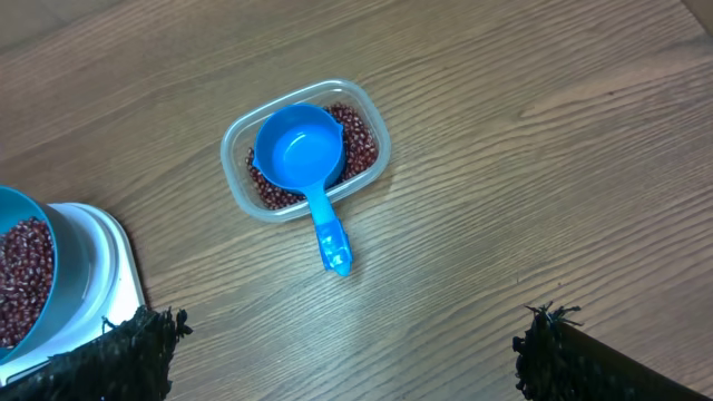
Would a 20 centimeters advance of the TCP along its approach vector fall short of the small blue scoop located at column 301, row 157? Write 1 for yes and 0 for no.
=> 1
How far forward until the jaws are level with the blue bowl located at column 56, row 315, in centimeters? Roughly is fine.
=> 17 centimeters
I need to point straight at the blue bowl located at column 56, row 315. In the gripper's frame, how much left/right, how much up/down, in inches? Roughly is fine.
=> 10 inches left, 6 inches down
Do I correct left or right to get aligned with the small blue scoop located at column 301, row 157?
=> Left
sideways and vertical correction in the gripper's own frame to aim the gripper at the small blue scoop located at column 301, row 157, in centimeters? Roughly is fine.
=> 6 centimeters left, 5 centimeters down
